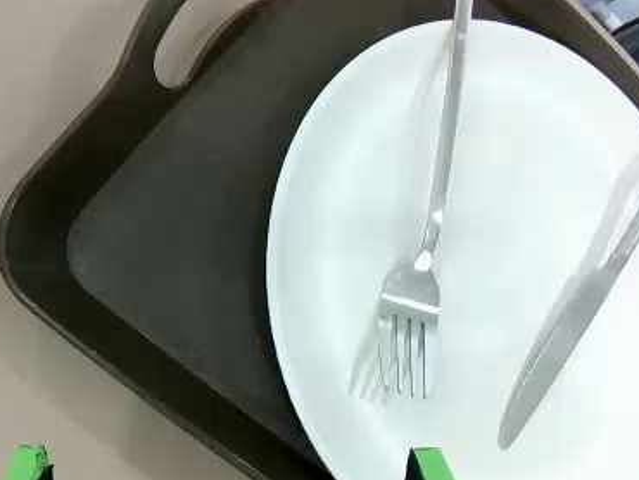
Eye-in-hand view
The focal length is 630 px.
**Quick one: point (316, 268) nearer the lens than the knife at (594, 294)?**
yep

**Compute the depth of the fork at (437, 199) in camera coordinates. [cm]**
27.0 centimetres

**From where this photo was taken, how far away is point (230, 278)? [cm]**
25.0 centimetres

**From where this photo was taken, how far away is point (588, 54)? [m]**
0.321 metres

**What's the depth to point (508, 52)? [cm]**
29.4 centimetres

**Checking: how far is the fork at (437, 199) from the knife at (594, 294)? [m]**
0.099 metres

